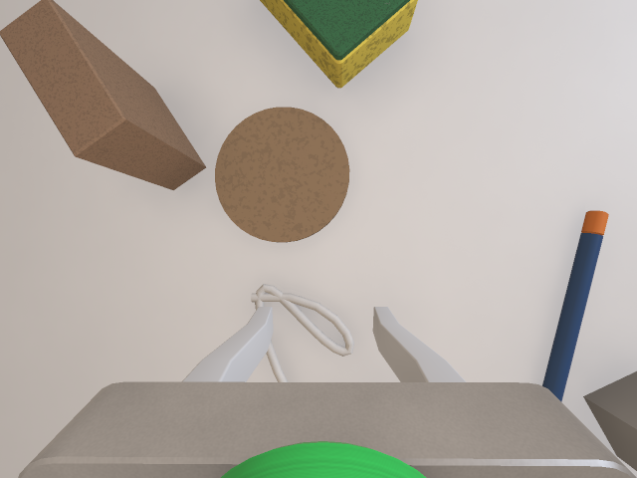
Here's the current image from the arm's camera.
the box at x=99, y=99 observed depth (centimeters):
12.6
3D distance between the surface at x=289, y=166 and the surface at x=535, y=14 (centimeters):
18.2
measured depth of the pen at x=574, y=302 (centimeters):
17.3
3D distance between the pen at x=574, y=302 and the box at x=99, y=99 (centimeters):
26.3
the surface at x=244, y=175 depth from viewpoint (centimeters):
19.5
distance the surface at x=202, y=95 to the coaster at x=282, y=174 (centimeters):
7.9
